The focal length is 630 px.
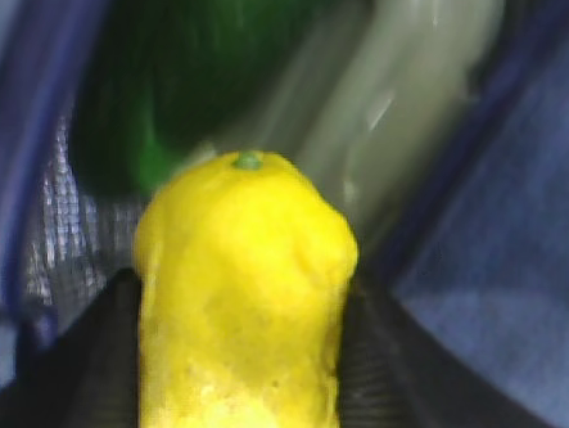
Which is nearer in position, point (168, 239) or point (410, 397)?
point (410, 397)

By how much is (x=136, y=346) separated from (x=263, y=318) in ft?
0.069

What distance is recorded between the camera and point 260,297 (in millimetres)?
105

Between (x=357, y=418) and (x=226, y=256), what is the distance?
3.3 cm

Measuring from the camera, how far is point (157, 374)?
10.7cm

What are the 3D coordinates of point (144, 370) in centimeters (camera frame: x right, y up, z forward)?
(-2.3, -2.6, 10.5)

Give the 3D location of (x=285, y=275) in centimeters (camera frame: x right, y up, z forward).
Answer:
(0.0, -1.0, 10.6)

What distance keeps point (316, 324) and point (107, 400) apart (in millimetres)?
39

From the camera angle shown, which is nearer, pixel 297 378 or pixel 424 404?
pixel 424 404

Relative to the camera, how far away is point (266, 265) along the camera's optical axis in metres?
0.105

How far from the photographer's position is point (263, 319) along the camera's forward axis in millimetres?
105

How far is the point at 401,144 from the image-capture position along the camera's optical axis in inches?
6.05

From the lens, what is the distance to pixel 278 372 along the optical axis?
0.351ft

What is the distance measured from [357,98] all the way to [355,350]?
6.8 cm

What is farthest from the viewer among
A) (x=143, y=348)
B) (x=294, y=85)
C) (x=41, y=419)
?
(x=294, y=85)

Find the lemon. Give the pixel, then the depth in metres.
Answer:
(243,319), 0.105 metres

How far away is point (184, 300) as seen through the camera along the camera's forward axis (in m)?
0.106

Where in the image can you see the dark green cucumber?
(206,22)

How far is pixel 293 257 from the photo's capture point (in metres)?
0.107
